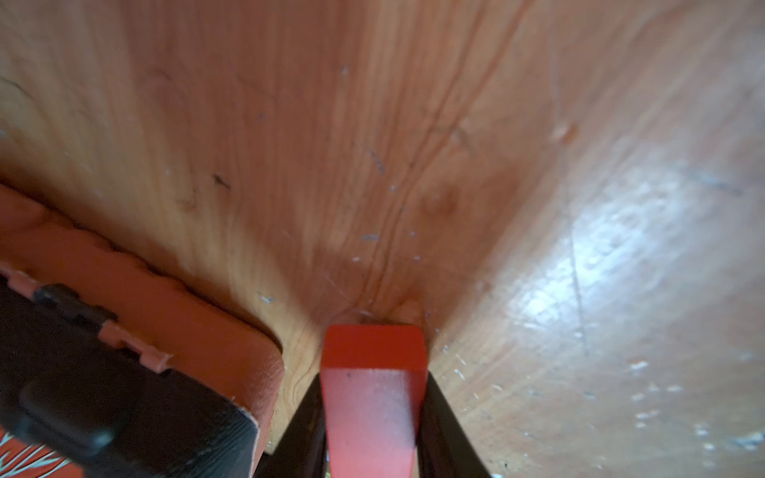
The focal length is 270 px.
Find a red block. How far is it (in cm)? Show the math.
Position in the image: (373, 357)
Endpoints: (324, 401), (422, 401)
Apparent size = 422 - 324 = 98 px
Physical size: about 2.9 cm
Distance from the camera = focal length * physical size / apparent size = 270 * 2.9 / 98 = 8.0 cm
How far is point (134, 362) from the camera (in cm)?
9.0
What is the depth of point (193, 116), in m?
0.07
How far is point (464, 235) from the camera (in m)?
0.06
